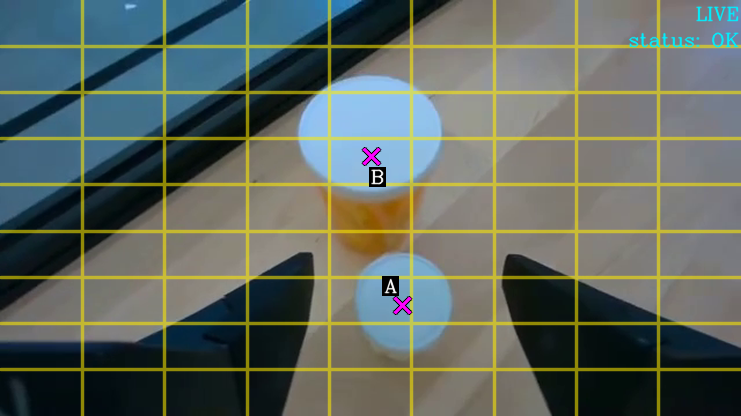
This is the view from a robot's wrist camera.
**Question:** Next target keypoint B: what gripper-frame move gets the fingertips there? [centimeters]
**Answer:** I'd say 1.1 cm to the left, 3.2 cm up and 1.8 cm forward.

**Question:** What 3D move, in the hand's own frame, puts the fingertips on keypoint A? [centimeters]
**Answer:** Should be 0.2 cm to the left, 0.2 cm down and 1.1 cm back.

